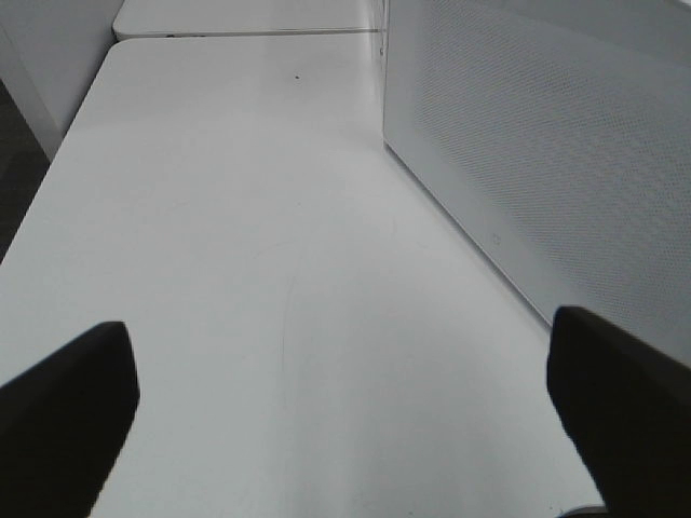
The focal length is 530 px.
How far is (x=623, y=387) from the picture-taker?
0.094 metres

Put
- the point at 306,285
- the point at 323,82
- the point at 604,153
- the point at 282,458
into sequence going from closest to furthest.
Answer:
the point at 604,153, the point at 282,458, the point at 306,285, the point at 323,82

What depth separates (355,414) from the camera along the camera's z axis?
361 millimetres

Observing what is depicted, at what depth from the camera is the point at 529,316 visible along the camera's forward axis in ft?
1.338

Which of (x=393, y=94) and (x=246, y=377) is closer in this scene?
(x=246, y=377)

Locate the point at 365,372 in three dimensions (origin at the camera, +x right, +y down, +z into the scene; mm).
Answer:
(16, 98, 381)

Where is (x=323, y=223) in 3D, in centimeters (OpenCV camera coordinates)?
(-1.8, -1.0, 47.8)

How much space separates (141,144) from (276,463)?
37.0 centimetres

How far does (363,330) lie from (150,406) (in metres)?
0.158

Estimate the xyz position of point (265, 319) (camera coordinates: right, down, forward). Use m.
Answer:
(-0.061, 0.066, 0.413)

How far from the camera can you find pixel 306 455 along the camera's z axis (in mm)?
343

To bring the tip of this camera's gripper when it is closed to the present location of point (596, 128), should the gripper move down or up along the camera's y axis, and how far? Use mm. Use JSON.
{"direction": "up", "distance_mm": 90}

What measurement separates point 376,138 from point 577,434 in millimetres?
469

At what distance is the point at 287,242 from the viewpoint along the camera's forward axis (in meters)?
0.465

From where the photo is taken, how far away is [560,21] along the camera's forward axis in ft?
0.952

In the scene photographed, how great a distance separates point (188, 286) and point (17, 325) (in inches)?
5.11

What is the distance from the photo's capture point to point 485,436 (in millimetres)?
349

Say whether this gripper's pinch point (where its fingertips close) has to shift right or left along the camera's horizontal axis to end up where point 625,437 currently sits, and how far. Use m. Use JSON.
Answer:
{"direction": "right", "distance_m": 0.050}

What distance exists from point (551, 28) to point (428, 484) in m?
0.277

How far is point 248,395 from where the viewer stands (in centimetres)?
37.1

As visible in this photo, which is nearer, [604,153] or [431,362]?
[604,153]

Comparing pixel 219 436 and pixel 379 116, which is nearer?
pixel 219 436

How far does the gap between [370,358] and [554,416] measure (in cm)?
12.8

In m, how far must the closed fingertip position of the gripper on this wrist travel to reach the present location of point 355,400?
0.260

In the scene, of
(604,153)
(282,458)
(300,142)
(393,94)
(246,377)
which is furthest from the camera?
(300,142)

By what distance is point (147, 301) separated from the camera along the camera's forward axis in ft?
1.403

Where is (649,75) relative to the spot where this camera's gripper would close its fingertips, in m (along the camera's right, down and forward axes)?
(0.145, -0.108, 0.133)
